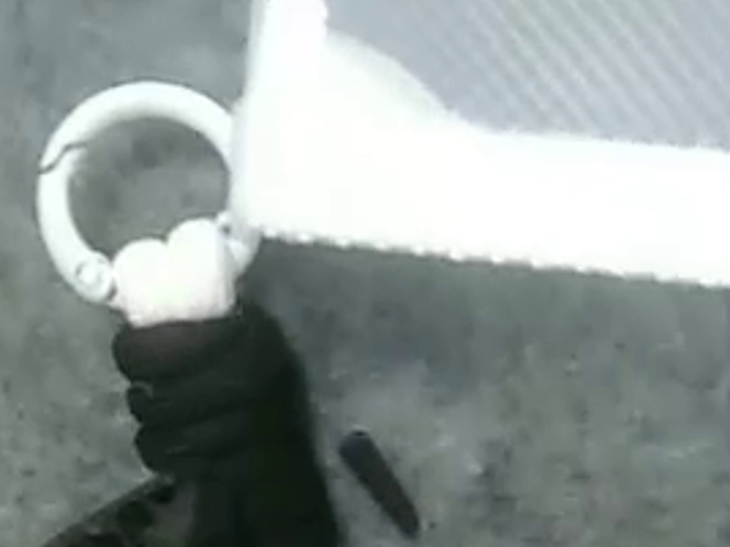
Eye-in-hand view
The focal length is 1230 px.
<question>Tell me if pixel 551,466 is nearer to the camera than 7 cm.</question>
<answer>no</answer>
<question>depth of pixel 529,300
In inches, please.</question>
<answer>4.5 in</answer>
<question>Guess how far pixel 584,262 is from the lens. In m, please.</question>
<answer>0.114 m</answer>
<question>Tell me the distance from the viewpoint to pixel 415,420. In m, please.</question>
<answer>0.118 m</answer>
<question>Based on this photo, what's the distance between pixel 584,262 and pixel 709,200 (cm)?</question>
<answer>1.2 cm</answer>
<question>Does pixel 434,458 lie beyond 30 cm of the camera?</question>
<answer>no</answer>
